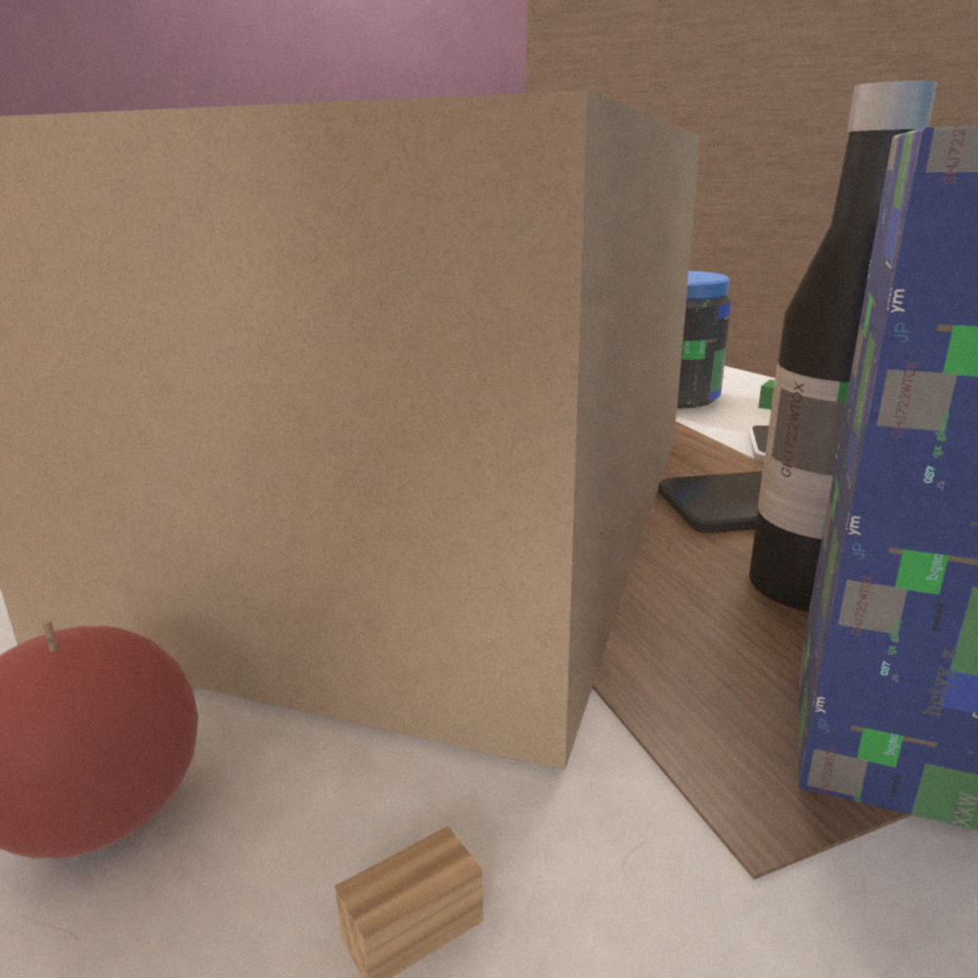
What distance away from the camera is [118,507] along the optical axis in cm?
29.9

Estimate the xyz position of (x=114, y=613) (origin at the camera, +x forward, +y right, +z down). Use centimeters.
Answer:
(32.4, -15.9, 5.3)

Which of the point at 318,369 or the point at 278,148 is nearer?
the point at 278,148

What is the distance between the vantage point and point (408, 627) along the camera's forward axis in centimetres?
27.6

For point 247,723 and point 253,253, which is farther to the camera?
point 247,723

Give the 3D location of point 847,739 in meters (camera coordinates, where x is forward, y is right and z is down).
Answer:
(0.254, 0.119, 0.083)

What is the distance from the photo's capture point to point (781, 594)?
37.8 centimetres

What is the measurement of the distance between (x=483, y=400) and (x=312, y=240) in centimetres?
7.1

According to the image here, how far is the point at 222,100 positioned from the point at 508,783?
32.04 inches

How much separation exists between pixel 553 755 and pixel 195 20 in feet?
2.75

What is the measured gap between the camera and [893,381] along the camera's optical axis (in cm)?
20.9

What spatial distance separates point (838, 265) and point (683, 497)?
0.19 m

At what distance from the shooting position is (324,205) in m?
0.23

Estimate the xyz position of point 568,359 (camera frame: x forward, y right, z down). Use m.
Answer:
(0.219, 0.023, -0.037)

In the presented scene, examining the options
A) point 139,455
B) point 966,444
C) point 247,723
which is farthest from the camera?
point 247,723

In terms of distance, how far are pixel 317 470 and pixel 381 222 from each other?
87 mm

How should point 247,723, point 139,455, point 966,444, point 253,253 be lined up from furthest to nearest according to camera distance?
point 247,723, point 139,455, point 253,253, point 966,444

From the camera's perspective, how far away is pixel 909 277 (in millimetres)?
198

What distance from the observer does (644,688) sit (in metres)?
0.32

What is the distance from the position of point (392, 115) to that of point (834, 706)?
0.746ft

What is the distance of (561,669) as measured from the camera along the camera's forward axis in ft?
0.86

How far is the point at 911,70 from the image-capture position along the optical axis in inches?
125.35
